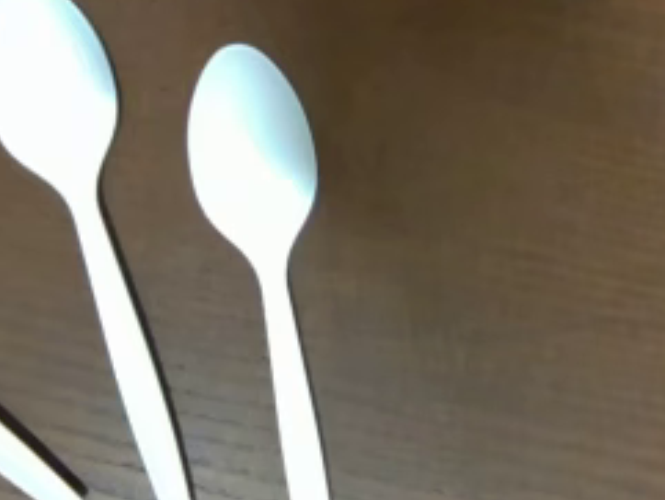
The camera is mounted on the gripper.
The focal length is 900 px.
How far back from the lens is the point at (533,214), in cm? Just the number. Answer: 27.9
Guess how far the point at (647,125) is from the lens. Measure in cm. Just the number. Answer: 28.0
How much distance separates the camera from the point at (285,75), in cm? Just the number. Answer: 27.9
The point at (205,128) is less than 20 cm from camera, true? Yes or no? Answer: no
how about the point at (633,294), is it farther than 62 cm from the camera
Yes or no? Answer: no
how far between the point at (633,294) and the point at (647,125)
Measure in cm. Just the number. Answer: 5.4
